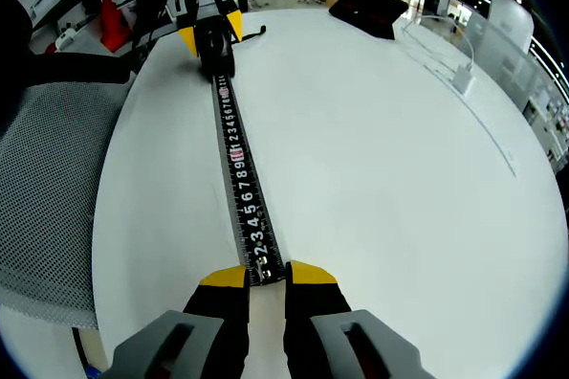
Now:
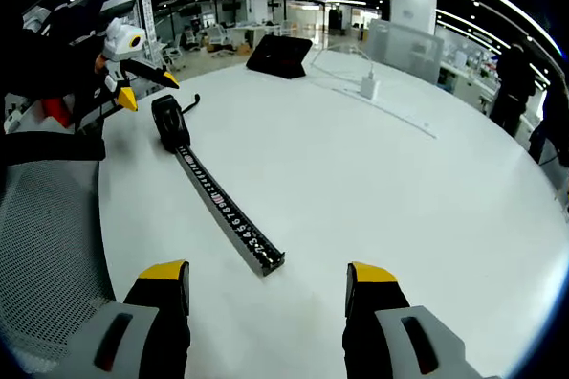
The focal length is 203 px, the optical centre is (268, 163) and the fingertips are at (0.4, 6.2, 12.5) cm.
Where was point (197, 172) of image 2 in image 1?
[226, 111]
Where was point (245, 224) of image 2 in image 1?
[257, 205]
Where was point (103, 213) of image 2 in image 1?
[114, 140]
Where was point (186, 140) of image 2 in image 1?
[228, 68]
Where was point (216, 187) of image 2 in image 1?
[242, 136]
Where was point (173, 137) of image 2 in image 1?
[213, 62]
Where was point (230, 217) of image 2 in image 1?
[242, 188]
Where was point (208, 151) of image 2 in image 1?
[254, 88]
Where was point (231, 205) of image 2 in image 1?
[251, 169]
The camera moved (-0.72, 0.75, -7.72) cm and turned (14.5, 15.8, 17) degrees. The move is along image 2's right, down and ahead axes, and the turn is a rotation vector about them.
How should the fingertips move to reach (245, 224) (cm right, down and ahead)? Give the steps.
In image 1: (257, 205)
Lens distortion: small
Corrected for the turn = (257, 205) rotated by (-14.5, -15.8, -17) degrees = (219, 277)
Shift in y = 277 - 224 = 53 px
Pixels from centre = 277 - 163 = 114 px
Depth = (focal length × move down - pixels from centre × move ahead) / shift = (203 × 0.75 - 114 × (-7.72)) / 53 = (152.25 - (-880.08)) / 53 = 1032.33 / 53 = 19.5 cm
Right of the camera ≈ -2.3 cm
Down from the camera ≈ 6.0 cm
Offset = (right, down, depth) - fingertips = (-2.3, 6.0, 19.5) - (0.4, 6.2, 12.5) = (-2.7, -0.2, 7.0) cm
Between the fingers? no
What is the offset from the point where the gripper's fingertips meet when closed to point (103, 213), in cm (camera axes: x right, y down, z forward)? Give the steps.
In image 1: (114, 140)
Lens distortion: large, but it mostly cancels out here
Corrected for the turn = (114, 140) rotated by (-14.5, -15.8, -17) degrees = (-1, 266)
Shift in x = -1 - 103 = -104 px
Pixels from centre = -1 - 268 = -269 px
Depth = (focal length × move right - pixels from centre × move ahead) / shift = (203 × (-0.72) - (-269) × (-7.72)) / (-104) = (-146.16 - 2076.68) / (-104) = -2222.84 / (-104) = 21.4 cm
Right of the camera ≈ -23.5 cm
Down from the camera ≈ 7.2 cm
Offset = (right, down, depth) - fingertips = (-23.5, 7.2, 21.4) - (0.4, 6.2, 12.5) = (-23.9, 1.0, 8.9) cm
Between the fingers? no
